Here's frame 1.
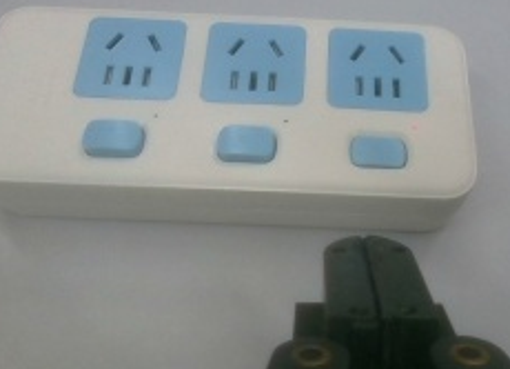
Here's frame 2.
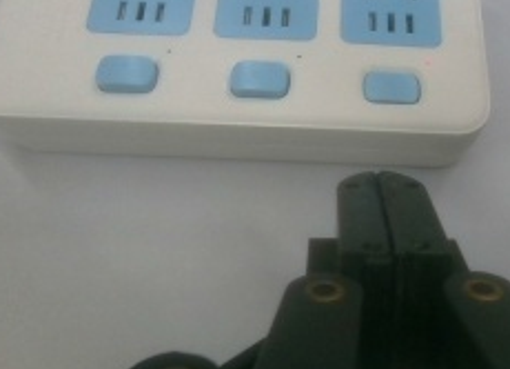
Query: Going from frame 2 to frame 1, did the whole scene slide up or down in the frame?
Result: Down.
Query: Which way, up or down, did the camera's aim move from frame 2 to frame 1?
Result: Up.
